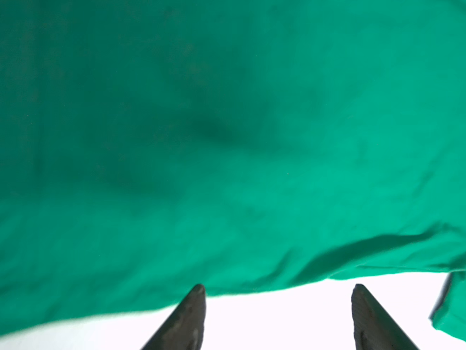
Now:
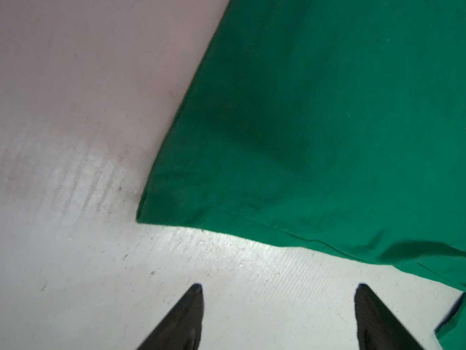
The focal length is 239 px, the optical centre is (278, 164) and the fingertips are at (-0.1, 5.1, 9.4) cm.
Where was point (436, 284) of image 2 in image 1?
[400, 276]
